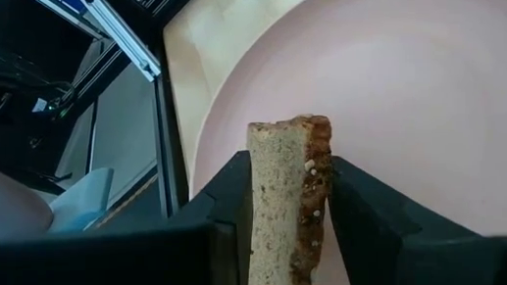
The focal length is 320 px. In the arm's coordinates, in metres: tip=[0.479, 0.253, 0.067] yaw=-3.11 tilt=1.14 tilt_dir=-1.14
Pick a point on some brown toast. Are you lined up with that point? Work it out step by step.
Brown toast: at (288, 197)
Spot straight below the gripper: (302, 170)
Offset right in the image: about 0.001 m
Offset up in the image: about -0.012 m
Image right, in the arm's axes = (cos(yaw), sin(yaw)) = (cos(-3.11), sin(-3.11)) = (-1.000, -0.032)
Image up, in the arm's axes = (-sin(yaw), cos(yaw)) = (0.032, -1.000)
Move = offset right * image right + offset up * image up = 0.001 * (-1.000, -0.032) + (-0.012) * (0.032, -1.000) = (-0.001, 0.012) m
Goal = tip + move = (0.479, 0.253) + (-0.001, 0.012) = (0.478, 0.265) m
Distance to move = sqrt((-0.001)^2 + 0.012^2) = 0.012 m
Lined up (within 0.02 m)? 0.012 < 0.02, so yes
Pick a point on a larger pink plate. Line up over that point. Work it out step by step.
Larger pink plate: at (430, 88)
Spot straight below the gripper: (302, 170)
Offset right in the image: about 0.040 m
Offset up in the image: about 0.050 m
Image right, in the arm's axes = (cos(yaw), sin(yaw)) = (cos(-3.11), sin(-3.11)) = (-1.000, -0.032)
Image up, in the arm's axes = (-sin(yaw), cos(yaw)) = (0.032, -1.000)
Move = offset right * image right + offset up * image up = 0.040 * (-1.000, -0.032) + 0.050 * (0.032, -1.000) = (-0.038, -0.051) m
Goal = tip + move = (0.479, 0.253) + (-0.038, -0.051) = (0.441, 0.202) m
Distance to move = sqrt((-0.038)^2 + (-0.051)^2) = 0.064 m
Lined up before moving (within 0.02 m)? 0.064 >= 0.02, so no
